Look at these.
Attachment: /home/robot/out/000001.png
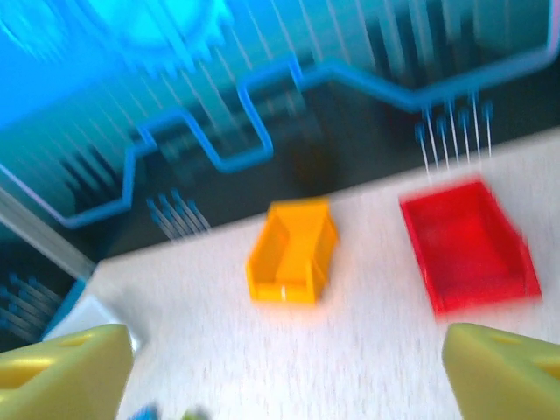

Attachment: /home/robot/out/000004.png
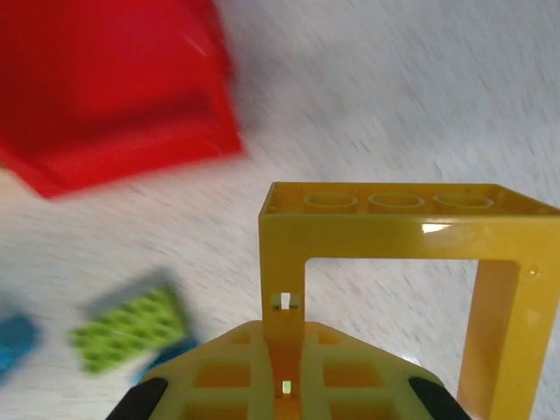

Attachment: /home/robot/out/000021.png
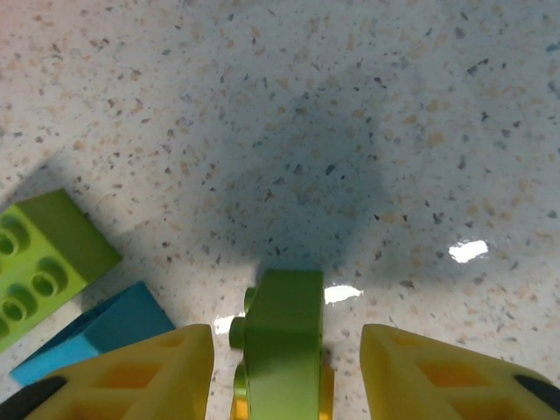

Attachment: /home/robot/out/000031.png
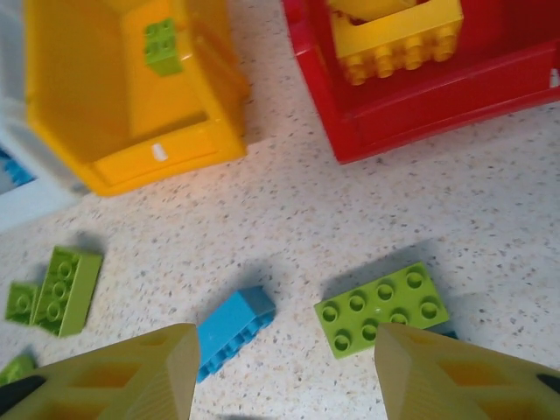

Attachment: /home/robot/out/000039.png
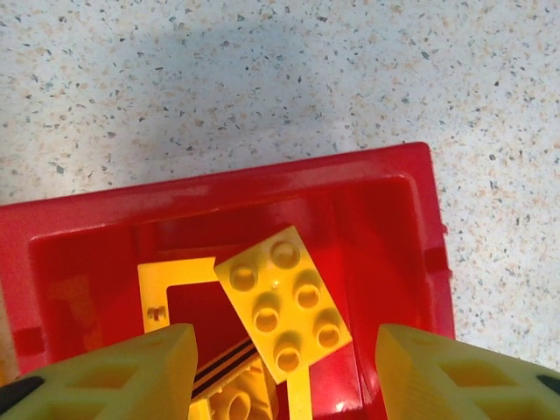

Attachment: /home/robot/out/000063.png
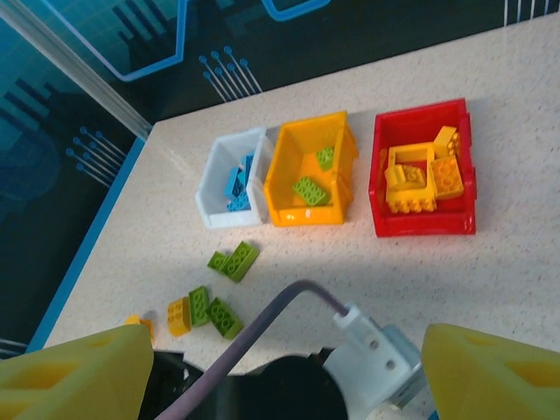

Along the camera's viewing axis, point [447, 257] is 0.434 m out.
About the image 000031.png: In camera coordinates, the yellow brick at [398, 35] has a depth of 0.179 m.
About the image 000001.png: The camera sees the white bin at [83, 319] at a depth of 0.704 m.
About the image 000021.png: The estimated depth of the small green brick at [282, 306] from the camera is 0.091 m.
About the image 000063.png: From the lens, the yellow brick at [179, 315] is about 0.562 m away.
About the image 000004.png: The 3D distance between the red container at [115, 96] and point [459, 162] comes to 0.222 m.
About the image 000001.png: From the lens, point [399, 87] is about 0.568 m away.
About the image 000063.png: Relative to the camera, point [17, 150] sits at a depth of 0.765 m.
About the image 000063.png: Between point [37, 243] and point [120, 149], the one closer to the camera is point [37, 243].
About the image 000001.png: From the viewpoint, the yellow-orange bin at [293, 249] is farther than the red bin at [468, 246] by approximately 0.146 m.
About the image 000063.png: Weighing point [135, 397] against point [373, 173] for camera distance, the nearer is point [135, 397].
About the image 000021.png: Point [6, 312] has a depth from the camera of 0.107 m.
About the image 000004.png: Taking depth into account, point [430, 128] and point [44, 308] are 0.273 m apart.
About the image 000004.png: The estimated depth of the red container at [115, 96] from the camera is 0.219 m.
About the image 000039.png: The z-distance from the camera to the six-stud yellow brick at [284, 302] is 0.120 m.
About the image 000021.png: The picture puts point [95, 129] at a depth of 0.107 m.
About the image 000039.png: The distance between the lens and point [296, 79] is 0.171 m.
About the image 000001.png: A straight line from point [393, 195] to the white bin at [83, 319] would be 0.676 m long.
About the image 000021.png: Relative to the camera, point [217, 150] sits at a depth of 0.104 m.
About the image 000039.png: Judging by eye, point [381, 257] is 0.126 m from the camera.
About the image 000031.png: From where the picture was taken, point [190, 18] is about 0.175 m away.
